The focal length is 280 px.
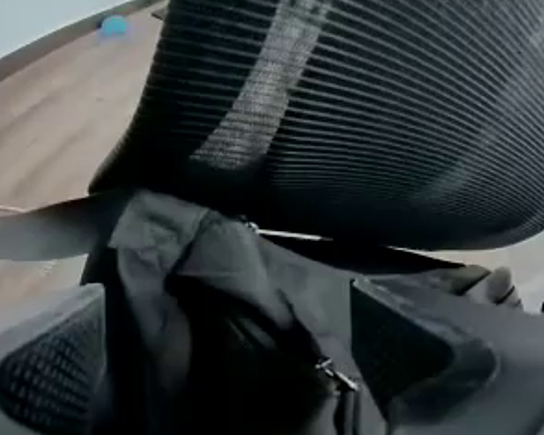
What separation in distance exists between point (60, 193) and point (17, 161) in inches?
6.52

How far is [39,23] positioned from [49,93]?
11.65 inches

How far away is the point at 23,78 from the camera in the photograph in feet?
2.079

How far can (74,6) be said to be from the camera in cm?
70.2

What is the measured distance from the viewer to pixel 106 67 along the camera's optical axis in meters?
0.800

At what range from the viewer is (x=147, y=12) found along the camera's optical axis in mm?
1066

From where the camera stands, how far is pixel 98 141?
671mm

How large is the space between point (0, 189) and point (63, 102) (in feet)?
1.137

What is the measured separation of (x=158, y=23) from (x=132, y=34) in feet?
0.614

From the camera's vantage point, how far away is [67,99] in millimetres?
680

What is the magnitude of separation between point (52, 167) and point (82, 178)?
0.092 metres

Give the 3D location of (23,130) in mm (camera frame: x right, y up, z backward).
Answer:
(-702, 213, -577)

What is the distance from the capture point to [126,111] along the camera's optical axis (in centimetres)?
75.0

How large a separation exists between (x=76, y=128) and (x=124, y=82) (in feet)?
0.884

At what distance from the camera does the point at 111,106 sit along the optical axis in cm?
73.8

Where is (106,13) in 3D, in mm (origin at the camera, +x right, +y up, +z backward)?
(-717, 870, -869)

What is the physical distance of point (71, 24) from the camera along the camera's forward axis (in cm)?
74.1

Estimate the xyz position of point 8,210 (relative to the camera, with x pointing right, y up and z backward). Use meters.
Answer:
(-0.610, -0.017, -0.492)
